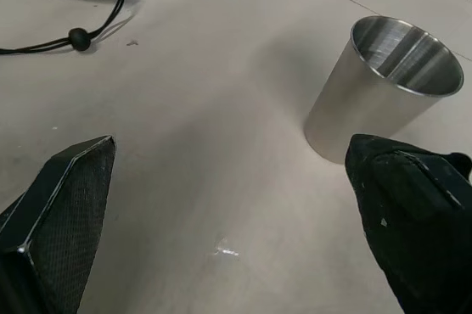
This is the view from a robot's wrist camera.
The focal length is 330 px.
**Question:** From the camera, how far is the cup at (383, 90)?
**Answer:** About 6.6 in.

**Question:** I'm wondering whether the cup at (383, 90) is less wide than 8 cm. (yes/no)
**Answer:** Yes.

